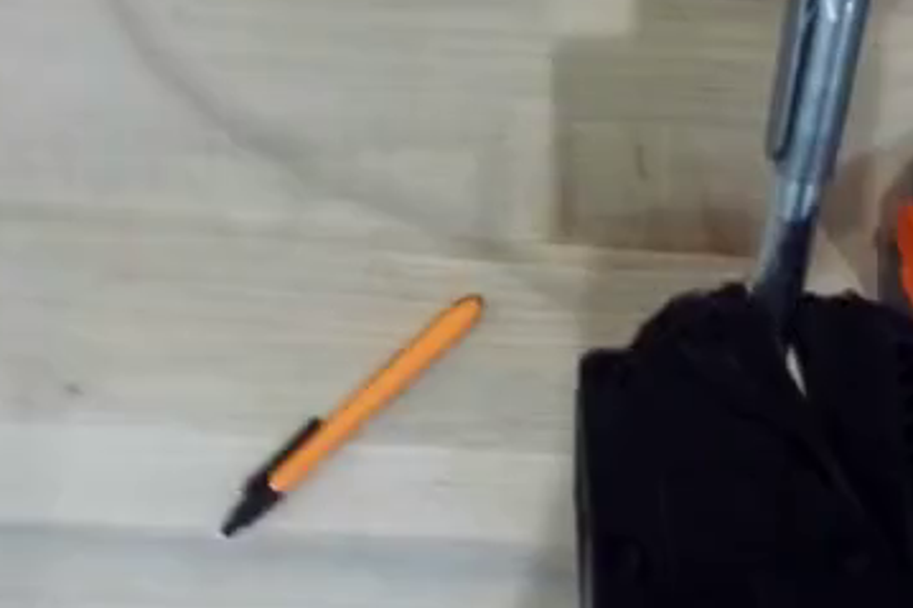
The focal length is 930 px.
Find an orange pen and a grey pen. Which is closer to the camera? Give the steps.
Orange pen: pixel (321, 436), depth ≈ 35.6 cm
Grey pen: pixel (830, 6), depth ≈ 18.4 cm
Comparison: 18.4 < 35.6
Closer to the camera: grey pen
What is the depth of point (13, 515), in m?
0.377
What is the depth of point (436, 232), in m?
0.332
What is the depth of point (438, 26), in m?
0.303
